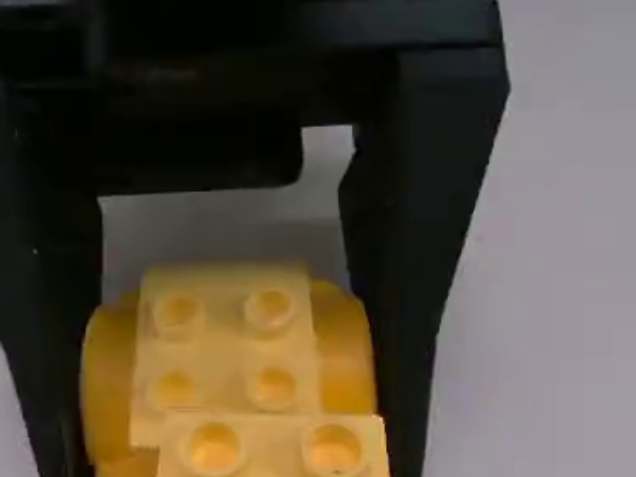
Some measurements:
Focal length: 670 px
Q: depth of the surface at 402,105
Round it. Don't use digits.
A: eleven centimetres
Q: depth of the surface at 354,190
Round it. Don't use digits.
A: fourteen centimetres
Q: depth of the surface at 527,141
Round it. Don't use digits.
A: twenty-two centimetres
